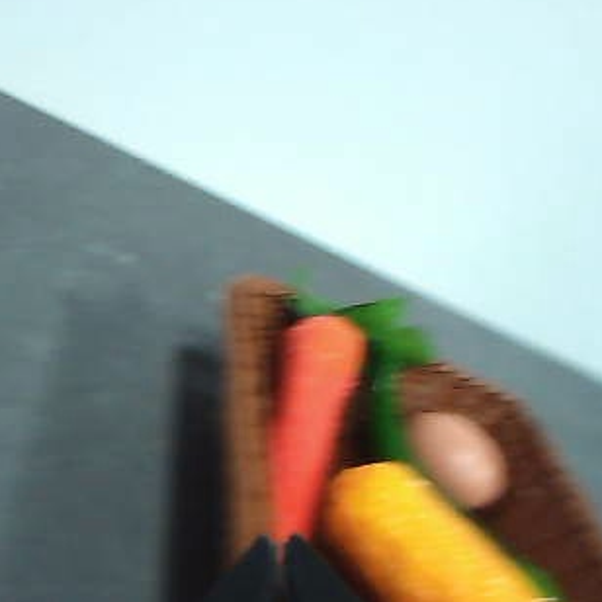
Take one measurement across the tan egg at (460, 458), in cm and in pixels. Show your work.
True size ~ 6.0 cm
Opposite edges: (416, 414), (499, 497)
Size in the image = sqrt((499 - 416)**2 + (497 - 414)**2) = 117 px
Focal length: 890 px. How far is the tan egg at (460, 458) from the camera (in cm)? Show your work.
Depth = focal length * true size / size in the image = 890 * 6.0 / 117 = 45.6 cm
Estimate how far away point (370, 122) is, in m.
0.725
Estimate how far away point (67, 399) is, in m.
0.397
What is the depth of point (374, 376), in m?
0.457
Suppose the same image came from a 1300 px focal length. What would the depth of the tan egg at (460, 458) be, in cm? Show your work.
Depth = focal length * true size / size in the image = 1300 * 6.0 / 117 = 66.7 cm
